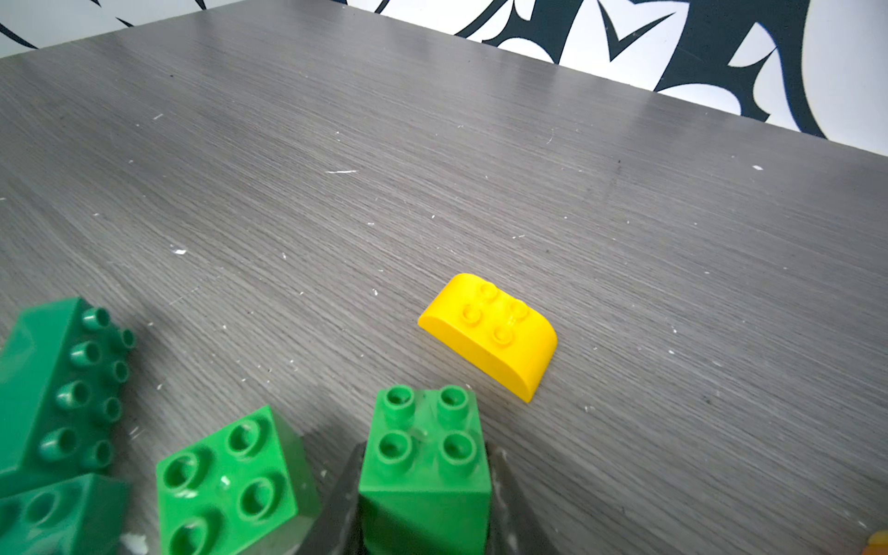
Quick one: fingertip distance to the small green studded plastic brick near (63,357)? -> 137 millimeters
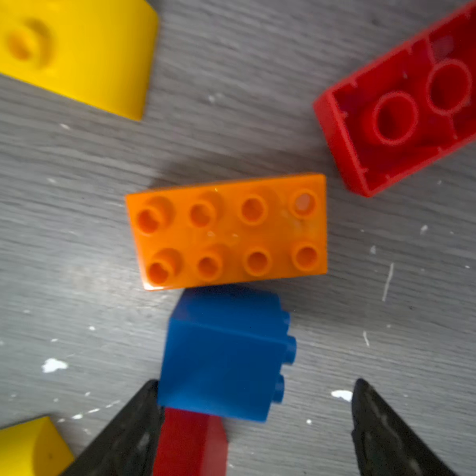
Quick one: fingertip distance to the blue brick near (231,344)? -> 28 millimeters
